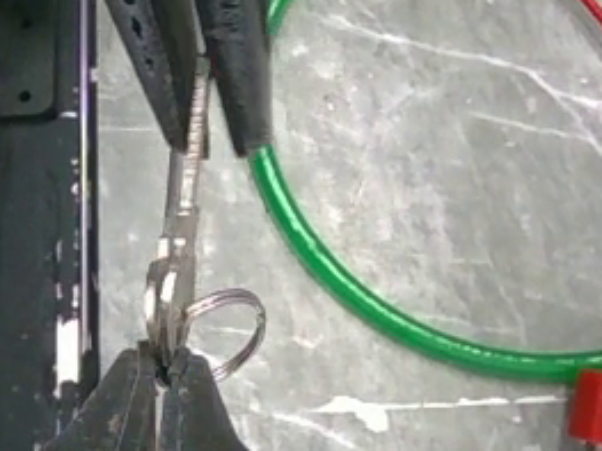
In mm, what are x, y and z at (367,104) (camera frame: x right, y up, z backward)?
(32, 60, -505)

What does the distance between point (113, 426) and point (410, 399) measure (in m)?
0.373

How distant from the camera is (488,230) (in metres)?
0.491

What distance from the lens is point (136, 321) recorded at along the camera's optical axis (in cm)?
47.3

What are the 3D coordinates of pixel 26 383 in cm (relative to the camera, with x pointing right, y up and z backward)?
(-13.2, -7.6, -46.3)

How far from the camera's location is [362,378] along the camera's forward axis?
0.471 meters

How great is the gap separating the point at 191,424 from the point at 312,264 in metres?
0.368

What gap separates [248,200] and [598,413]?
0.187 metres

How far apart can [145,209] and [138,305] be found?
48 mm

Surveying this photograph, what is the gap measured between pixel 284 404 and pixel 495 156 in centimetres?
15.9

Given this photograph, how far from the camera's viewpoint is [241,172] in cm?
49.4

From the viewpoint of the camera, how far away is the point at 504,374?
1.552ft

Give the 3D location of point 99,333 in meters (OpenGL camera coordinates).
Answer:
(-0.098, -0.052, -0.473)

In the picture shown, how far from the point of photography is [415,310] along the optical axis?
48.0cm

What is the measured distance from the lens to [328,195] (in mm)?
493

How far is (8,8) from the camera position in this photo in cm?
49.9

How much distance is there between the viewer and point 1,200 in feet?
1.589

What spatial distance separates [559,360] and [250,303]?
0.145m
